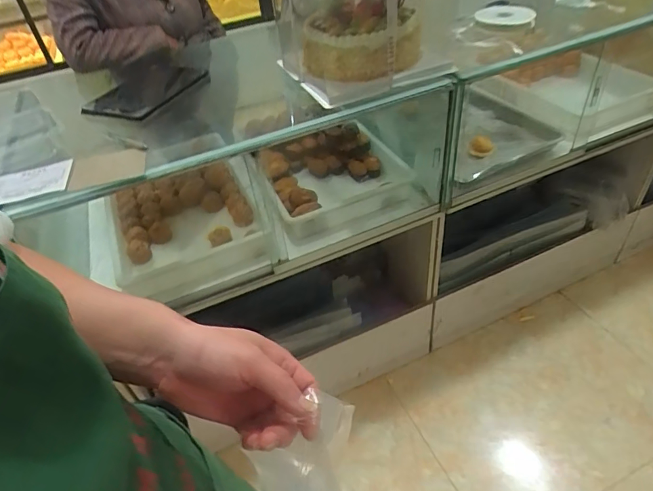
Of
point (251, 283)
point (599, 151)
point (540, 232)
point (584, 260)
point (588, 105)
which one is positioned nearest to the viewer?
point (251, 283)

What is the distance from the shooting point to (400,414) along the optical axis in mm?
1467

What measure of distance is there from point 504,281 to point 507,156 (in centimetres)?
46.1

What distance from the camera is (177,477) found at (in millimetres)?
353

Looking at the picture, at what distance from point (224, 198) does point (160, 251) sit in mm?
223

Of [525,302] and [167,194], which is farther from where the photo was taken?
[525,302]

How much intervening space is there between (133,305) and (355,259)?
4.297 feet

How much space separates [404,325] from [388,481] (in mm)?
464

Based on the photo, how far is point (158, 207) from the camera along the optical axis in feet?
4.157

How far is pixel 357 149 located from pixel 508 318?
0.898 meters

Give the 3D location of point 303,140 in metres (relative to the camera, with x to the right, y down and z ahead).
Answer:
(-0.071, -0.328, 1.407)

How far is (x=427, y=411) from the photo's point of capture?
148.1 cm

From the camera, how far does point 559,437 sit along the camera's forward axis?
4.500ft

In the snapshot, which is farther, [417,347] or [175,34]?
[417,347]

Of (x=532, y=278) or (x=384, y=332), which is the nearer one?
(x=384, y=332)

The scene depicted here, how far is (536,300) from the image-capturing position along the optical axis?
1.708m

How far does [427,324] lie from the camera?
151.6 cm

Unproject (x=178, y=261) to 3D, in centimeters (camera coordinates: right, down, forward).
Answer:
(-37.4, 4.0, 113.2)

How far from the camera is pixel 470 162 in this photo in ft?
4.395

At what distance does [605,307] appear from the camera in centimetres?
174.3

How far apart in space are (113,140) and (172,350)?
0.694m

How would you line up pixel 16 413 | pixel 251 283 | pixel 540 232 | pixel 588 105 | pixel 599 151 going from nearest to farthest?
pixel 16 413 < pixel 251 283 < pixel 588 105 < pixel 599 151 < pixel 540 232

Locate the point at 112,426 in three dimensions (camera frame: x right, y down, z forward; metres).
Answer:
(-0.125, 0.106, 0.263)
